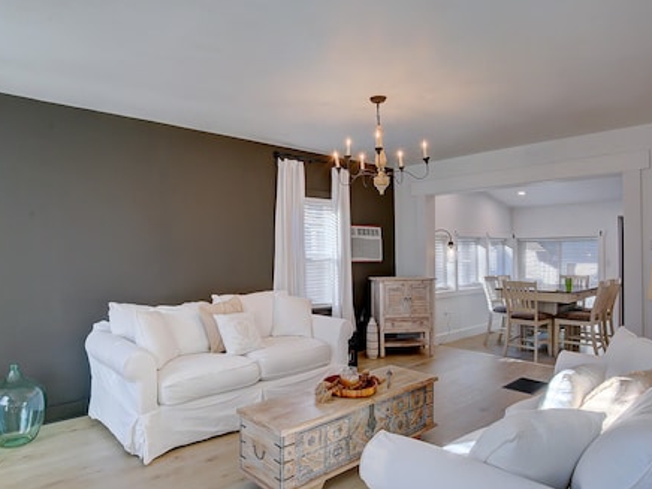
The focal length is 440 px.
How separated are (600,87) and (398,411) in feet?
8.86

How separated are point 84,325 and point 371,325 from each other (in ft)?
10.6

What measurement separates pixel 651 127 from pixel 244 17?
403 cm

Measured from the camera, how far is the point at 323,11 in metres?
2.17

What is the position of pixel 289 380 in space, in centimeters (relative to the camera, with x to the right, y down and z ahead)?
(-30, 108, 345)

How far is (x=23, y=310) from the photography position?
3085mm

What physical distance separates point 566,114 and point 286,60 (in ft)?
8.58

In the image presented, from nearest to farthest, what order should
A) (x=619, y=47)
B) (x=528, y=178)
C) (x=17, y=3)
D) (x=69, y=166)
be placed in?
1. (x=17, y=3)
2. (x=619, y=47)
3. (x=69, y=166)
4. (x=528, y=178)

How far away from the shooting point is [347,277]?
17.6 feet

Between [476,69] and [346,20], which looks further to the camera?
[476,69]

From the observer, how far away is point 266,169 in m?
4.75

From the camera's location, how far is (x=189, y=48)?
248 cm

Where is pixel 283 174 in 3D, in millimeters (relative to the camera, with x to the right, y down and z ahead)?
(-478, -760, 4835)

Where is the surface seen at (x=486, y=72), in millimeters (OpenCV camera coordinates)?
(1031, -1112, 3012)

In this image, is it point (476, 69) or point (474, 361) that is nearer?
point (476, 69)

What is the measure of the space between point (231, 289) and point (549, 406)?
10.4 feet

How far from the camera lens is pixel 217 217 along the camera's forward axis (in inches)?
169

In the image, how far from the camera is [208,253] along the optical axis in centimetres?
420

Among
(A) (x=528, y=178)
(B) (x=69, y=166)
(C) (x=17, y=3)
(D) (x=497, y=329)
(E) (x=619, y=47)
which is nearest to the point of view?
(C) (x=17, y=3)

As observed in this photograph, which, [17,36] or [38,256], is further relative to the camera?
[38,256]

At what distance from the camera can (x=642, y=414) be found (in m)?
1.24

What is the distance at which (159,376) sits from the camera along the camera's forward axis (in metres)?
2.79

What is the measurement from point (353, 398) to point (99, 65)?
2522mm
